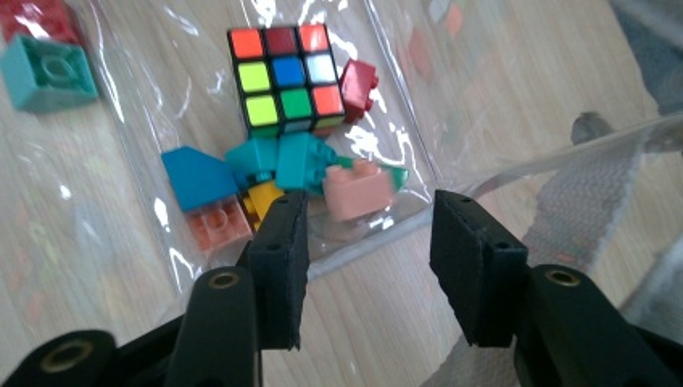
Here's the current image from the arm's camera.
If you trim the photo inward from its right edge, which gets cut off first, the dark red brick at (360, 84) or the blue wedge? the dark red brick
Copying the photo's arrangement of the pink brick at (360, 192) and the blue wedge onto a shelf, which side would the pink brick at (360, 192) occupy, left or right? right
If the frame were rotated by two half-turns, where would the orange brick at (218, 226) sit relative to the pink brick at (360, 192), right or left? left
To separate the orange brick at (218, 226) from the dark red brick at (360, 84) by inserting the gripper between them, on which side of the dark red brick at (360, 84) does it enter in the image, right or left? left
